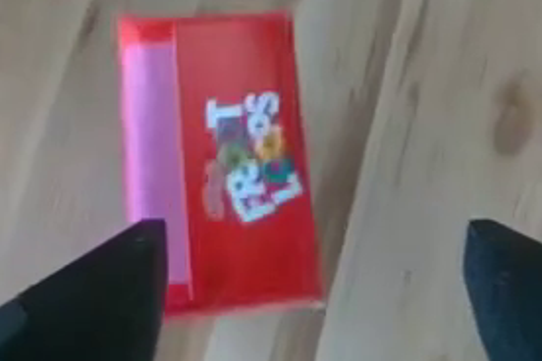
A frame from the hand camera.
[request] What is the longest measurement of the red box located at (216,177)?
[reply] 6.9 centimetres
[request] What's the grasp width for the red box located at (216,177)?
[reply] 4.2 centimetres
